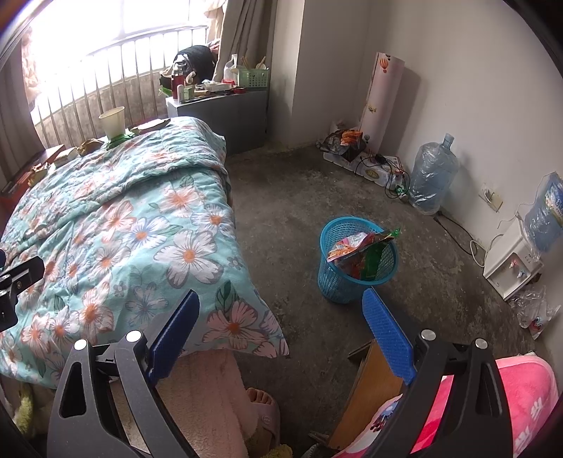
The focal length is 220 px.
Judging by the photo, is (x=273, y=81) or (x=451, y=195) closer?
(x=451, y=195)

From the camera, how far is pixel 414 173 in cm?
107.3

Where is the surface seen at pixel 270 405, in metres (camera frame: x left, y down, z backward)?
(0.024, 0.456, -0.440)

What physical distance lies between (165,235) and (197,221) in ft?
0.143

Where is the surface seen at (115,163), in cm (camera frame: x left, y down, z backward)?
(33.4, -14.1, -33.3)

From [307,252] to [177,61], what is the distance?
5.340 ft

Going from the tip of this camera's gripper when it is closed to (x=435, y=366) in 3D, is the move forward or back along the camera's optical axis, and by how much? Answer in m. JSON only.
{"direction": "back", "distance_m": 0.082}

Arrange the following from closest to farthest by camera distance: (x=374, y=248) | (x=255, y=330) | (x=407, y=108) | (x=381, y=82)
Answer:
(x=255, y=330) < (x=374, y=248) < (x=381, y=82) < (x=407, y=108)

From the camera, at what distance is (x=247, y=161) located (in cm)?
126.4

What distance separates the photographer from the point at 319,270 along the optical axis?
721 millimetres

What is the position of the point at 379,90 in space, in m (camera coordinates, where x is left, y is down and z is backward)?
(-0.602, -0.854, -0.993)

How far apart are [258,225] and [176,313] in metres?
0.836

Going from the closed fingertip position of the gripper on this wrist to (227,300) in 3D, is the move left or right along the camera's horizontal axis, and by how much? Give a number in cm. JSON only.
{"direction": "left", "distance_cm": 5.1}

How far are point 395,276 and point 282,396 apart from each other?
2.056 feet

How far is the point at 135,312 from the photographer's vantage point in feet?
0.550

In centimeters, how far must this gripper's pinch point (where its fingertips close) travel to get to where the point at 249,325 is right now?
9.9

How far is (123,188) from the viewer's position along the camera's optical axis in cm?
27.4

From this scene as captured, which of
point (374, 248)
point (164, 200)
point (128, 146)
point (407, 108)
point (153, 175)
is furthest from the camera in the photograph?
point (407, 108)

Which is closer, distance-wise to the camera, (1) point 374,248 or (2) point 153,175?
(2) point 153,175

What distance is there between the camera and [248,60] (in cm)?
109.9

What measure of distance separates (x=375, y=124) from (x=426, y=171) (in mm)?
440

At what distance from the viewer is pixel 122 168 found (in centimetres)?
30.8

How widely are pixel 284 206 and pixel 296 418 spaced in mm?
860

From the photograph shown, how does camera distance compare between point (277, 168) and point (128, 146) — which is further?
point (277, 168)

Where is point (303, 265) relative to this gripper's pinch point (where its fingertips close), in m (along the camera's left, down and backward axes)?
(-0.088, 0.083, -0.673)

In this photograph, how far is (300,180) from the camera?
116.2 cm

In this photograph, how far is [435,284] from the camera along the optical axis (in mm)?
764
